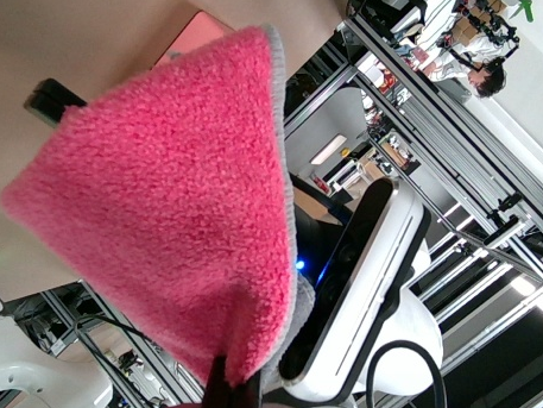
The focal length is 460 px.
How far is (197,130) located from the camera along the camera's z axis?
0.470 ft

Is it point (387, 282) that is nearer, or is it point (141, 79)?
point (141, 79)

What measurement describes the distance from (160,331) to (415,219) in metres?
0.152

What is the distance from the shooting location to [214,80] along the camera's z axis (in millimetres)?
144

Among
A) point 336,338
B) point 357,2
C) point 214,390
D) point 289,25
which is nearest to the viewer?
point 214,390

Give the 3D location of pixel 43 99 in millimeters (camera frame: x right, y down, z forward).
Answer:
(-105, -48, 210)

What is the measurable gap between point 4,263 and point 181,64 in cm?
101.6

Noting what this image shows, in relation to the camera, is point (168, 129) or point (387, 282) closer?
point (168, 129)

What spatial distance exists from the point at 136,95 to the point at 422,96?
125.5 cm

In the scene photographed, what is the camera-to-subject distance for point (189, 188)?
0.473ft

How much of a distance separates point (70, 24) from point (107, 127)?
545 millimetres

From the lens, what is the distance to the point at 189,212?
14.6 cm

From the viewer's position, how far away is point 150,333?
0.527 feet

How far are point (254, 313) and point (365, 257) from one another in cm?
10.2

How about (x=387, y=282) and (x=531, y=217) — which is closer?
(x=387, y=282)

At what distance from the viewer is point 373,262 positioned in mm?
235

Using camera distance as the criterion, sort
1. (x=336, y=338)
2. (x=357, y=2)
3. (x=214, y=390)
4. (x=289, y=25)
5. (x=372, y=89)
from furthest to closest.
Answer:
1. (x=372, y=89)
2. (x=357, y=2)
3. (x=289, y=25)
4. (x=336, y=338)
5. (x=214, y=390)

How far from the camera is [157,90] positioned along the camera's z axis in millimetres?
141

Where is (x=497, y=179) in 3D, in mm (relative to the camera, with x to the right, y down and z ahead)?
(611, -68, 1250)

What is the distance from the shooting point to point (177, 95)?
0.142 m

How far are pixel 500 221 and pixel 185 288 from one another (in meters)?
1.261

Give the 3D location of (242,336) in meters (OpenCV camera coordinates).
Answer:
(-0.009, 0.042, 0.146)

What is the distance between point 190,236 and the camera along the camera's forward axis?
14.8 centimetres
